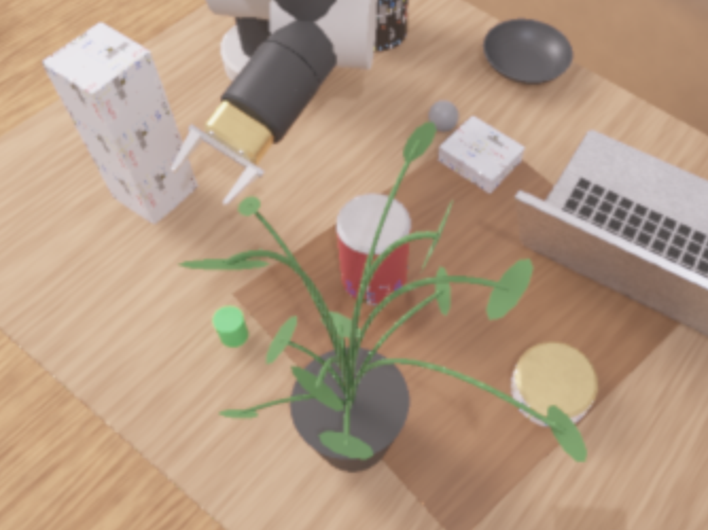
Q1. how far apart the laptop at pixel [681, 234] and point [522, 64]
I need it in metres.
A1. 0.338 m

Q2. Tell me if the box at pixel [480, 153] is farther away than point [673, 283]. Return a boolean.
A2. True

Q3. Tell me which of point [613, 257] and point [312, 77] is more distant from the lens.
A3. Point [312, 77]

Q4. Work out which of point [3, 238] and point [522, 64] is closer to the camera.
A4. Point [3, 238]

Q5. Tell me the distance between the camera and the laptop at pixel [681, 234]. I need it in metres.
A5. 0.806 m

